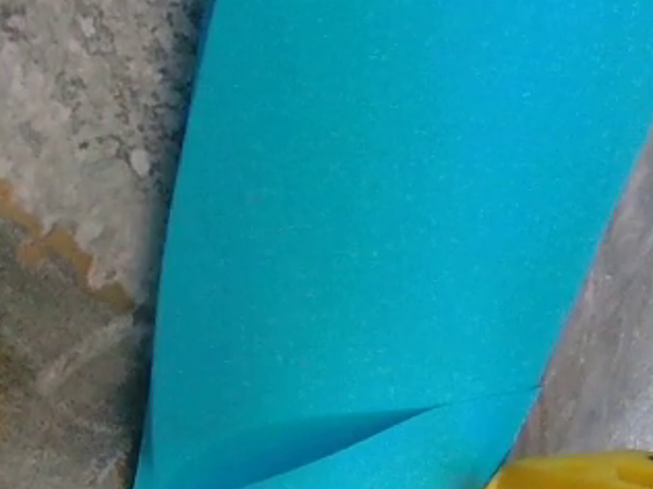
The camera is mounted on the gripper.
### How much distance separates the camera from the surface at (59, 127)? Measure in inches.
3in

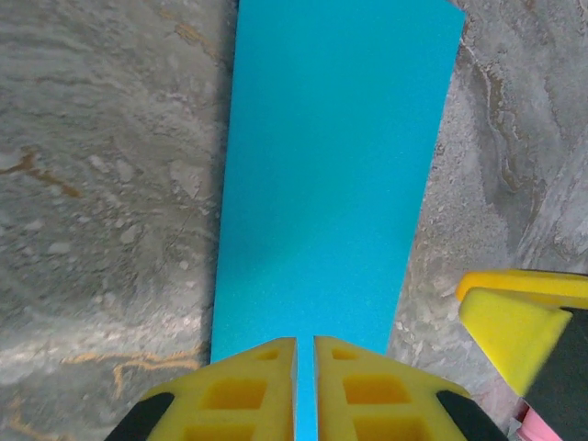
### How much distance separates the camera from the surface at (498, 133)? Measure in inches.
7in

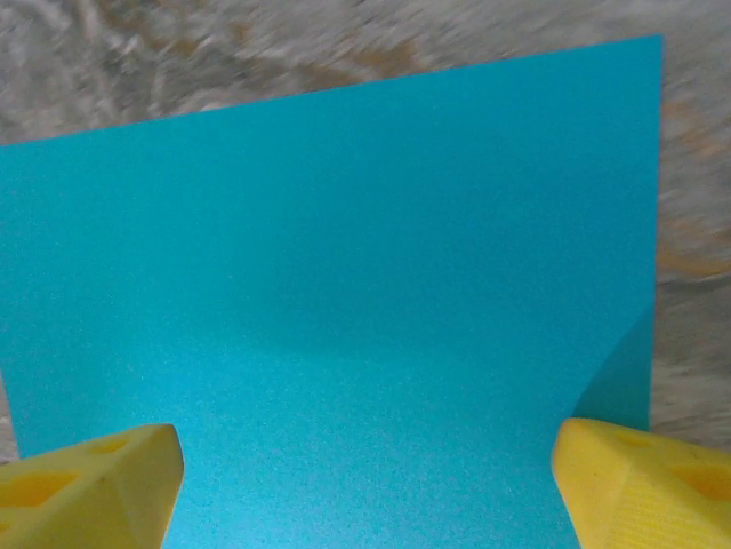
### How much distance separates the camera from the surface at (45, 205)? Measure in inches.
5in

